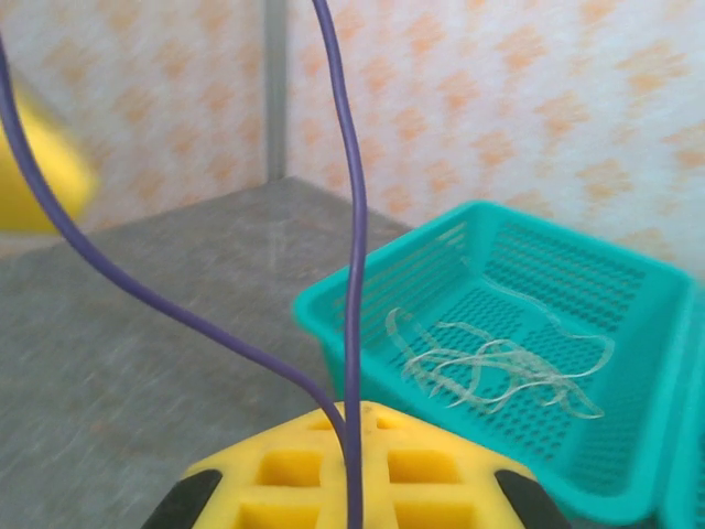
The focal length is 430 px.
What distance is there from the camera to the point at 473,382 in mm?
421

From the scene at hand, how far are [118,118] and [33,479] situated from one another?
493mm

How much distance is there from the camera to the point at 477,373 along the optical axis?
433 mm

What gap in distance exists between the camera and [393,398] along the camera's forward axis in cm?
28.6

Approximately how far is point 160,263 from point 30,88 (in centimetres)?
26.5

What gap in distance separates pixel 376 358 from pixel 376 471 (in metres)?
0.378

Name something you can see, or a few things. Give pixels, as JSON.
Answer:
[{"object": "thin purple wire", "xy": [354, 274]}]

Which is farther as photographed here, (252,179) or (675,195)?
(252,179)

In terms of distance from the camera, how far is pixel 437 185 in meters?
0.660

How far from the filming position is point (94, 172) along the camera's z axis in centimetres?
62.6

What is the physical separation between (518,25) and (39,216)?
561 millimetres

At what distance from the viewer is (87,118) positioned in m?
0.591

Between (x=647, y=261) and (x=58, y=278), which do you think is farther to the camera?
(x=58, y=278)

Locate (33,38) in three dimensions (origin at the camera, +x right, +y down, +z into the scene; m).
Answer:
(-0.389, -0.268, 0.514)

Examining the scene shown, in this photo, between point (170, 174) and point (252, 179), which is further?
point (252, 179)

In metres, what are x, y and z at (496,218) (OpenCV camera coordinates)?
(0.179, -0.054, 0.553)

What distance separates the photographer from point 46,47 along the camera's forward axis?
0.526 metres

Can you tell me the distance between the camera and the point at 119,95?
0.610 meters
